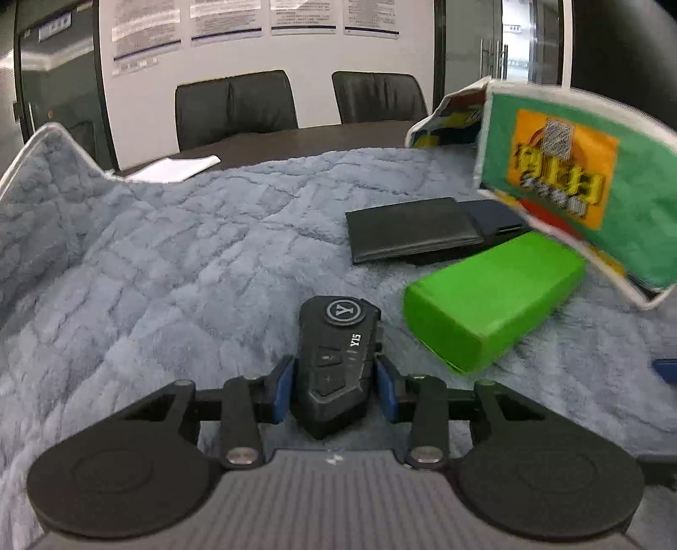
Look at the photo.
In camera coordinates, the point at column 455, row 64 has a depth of 98.9 inches.
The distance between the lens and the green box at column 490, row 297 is 6.3 inches.
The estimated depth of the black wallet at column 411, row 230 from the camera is 9.1 inches.
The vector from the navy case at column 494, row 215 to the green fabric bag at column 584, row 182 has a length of 3.6 inches.
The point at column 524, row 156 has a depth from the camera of 10.2 inches.
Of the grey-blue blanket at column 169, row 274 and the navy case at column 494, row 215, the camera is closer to the grey-blue blanket.
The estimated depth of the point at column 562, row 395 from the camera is 5.1 inches.
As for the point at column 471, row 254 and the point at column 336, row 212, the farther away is the point at column 336, row 212.
